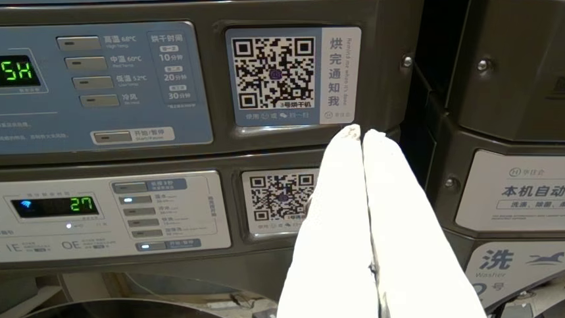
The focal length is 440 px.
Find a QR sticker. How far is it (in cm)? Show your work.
Pixel: (273, 59)
Edges: (235, 73), (315, 72)
Size in the image = sqrt((315 - 235)**2 + (73 - 72)**2) = 80 px
True size ~ 6.2 cm
Depth = focal length * true size / size in the image = 440 * 6.2 / 80 = 34.1 cm
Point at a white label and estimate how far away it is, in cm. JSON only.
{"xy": [530, 192], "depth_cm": 43.9}
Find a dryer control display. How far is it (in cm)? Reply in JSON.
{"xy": [72, 218], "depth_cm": 40.5}
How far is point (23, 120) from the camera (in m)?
0.333
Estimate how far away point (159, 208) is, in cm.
40.5
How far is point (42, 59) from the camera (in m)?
0.302
